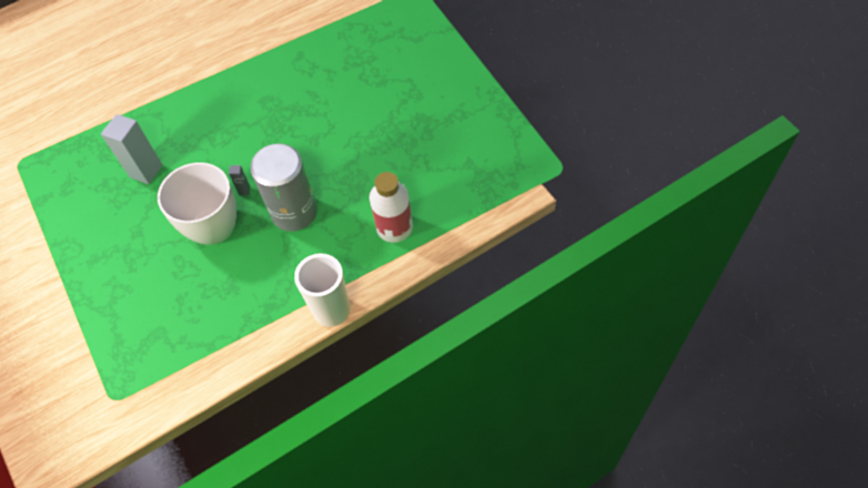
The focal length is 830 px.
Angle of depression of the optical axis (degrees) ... 60
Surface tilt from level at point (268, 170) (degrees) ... 0
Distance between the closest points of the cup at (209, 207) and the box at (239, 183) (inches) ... 0.6
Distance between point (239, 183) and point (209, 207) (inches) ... 2.3
